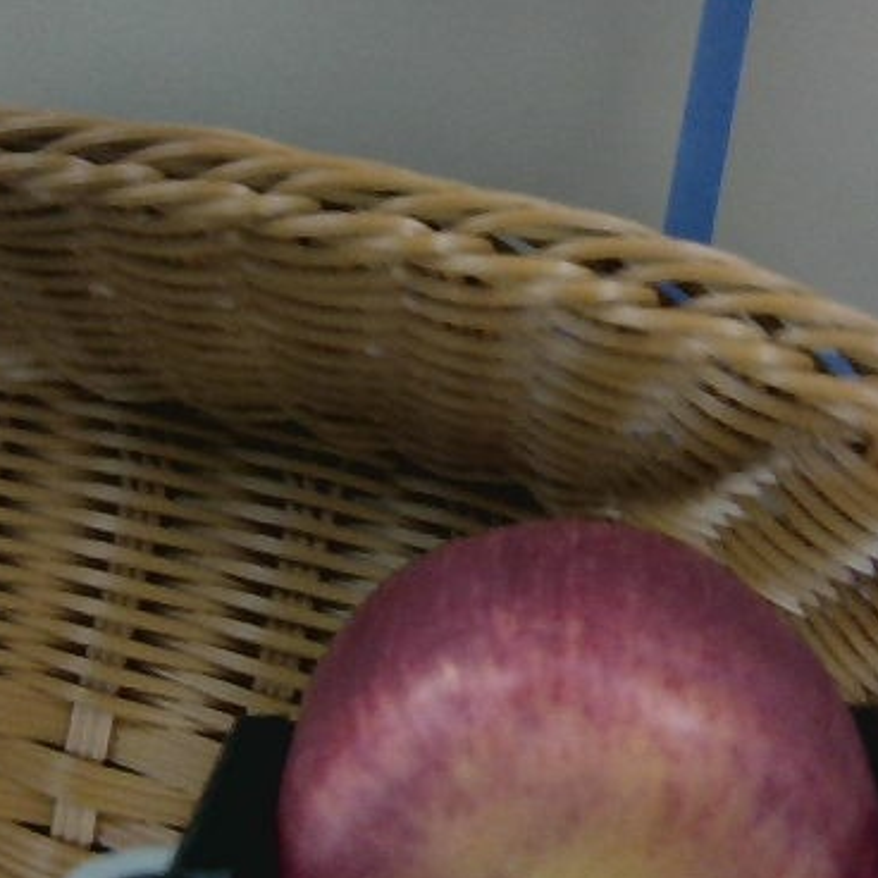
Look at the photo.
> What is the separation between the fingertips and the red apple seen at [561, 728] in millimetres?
40 millimeters
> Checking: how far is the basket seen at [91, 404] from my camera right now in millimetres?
222 millimeters
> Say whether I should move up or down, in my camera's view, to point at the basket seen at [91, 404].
Up
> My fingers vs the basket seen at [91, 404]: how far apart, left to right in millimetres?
Left by 89 millimeters
